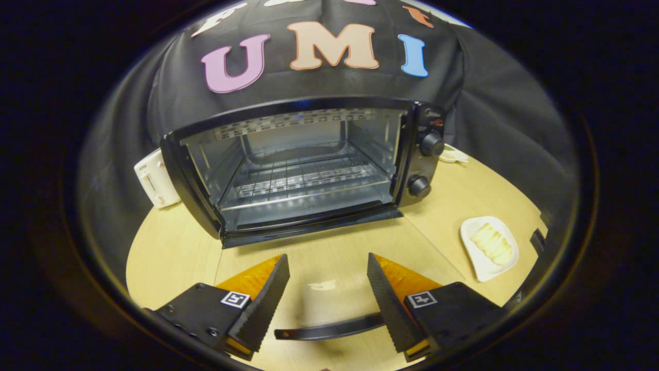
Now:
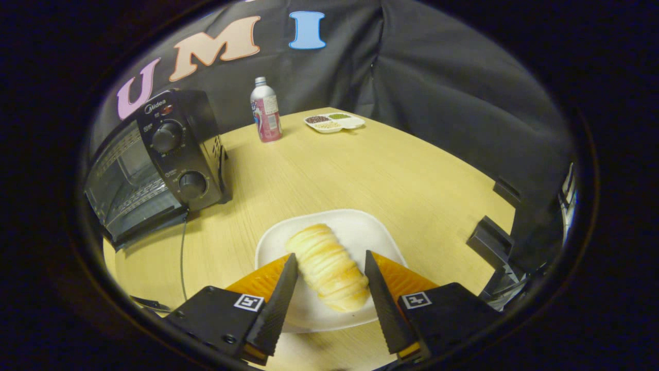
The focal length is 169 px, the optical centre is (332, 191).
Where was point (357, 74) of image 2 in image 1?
[447, 106]
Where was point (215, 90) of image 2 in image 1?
[338, 93]
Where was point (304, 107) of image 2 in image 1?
hidden
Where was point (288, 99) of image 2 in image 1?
hidden
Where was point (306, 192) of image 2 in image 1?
[463, 205]
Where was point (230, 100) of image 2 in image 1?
hidden
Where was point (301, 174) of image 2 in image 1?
[453, 192]
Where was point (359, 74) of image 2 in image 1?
[448, 107]
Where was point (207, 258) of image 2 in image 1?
[418, 246]
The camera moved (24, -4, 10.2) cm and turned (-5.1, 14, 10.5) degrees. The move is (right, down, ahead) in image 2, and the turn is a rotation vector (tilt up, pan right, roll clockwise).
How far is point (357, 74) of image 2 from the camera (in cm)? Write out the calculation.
Same point in image 1: (447, 106)
Lens distortion: too large to triangulate
Depth by eye ≈ 64.1 cm
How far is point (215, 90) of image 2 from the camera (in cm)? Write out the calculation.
Same point in image 1: (338, 93)
Lens distortion: too large to triangulate
Depth by eye ≈ 38.7 cm
